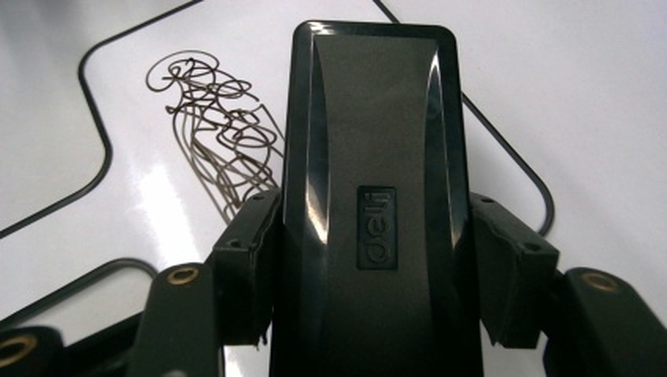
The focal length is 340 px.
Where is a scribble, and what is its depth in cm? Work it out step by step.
Location: (228, 134)
Edge pixels: (180, 149), (259, 102)
Span in pixels = sqrt((259 - 180)**2 + (149 - 102)**2) = 92 px
Physical span ~ 4.4 cm
Depth = focal length * physical span / span in pixels = 340 * 4.4 / 92 = 16.3 cm
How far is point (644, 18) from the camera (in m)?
0.18
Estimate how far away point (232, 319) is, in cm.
6.3
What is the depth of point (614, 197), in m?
0.15
